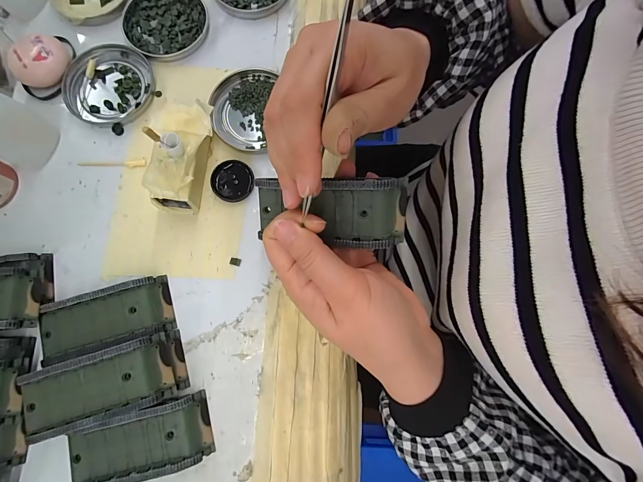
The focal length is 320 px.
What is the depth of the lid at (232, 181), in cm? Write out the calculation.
Edge pixels: (210, 181), (254, 181)
Actual size ≈ 3.8 cm
Size in the image = 254 - 210 = 44 px
Depth = focal length * actual size / size in the image = 320 * 3.8 / 44 = 27.6 cm
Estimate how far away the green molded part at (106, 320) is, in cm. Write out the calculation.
Edge pixels: (40, 337), (171, 297)
Actual size ≈ 10.4 cm
Size in the image = sqrt((171 - 40)^2 + (337 - 297)^2) = 137 px
Depth = focal length * actual size / size in the image = 320 * 10.4 / 137 = 24.3 cm
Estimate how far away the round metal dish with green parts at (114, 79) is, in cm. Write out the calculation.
Edge pixels: (61, 85), (155, 85)
Actual size ≈ 8.6 cm
Size in the image = 155 - 61 = 94 px
Depth = focal length * actual size / size in the image = 320 * 8.6 / 94 = 29.3 cm
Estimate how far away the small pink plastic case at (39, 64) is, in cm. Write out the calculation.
Edge pixels: (6, 59), (72, 58)
Actual size ≈ 5.8 cm
Size in the image = sqrt((72 - 6)^2 + (59 - 58)^2) = 66 px
Depth = focal length * actual size / size in the image = 320 * 5.8 / 66 = 28.1 cm
